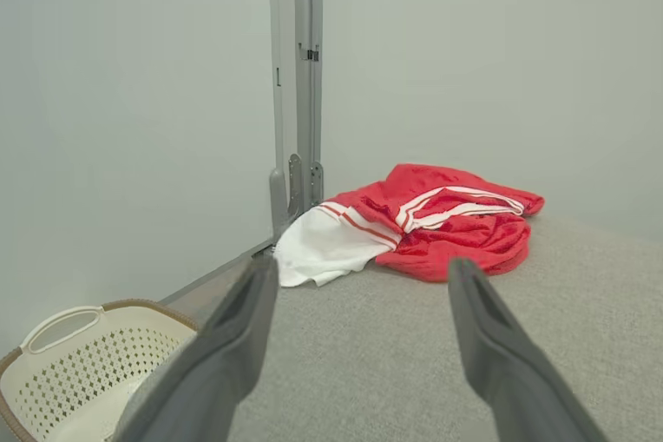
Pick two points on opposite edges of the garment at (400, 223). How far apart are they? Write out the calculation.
True span ~ 24.8 cm
Edges: (289, 227), (523, 219)
Span in the image = sqrt((523 - 289)**2 + (227 - 219)**2) = 234 px
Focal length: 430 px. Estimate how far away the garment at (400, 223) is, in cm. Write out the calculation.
Depth = focal length * true span / span in the image = 430 * 24.8 / 234 = 45.6 cm
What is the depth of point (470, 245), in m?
0.405
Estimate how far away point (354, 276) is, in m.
0.395
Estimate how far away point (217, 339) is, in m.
0.077
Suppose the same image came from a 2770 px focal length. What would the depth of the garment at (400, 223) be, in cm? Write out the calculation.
Depth = focal length * true span / span in the image = 2770 * 24.8 / 234 = 293.6 cm
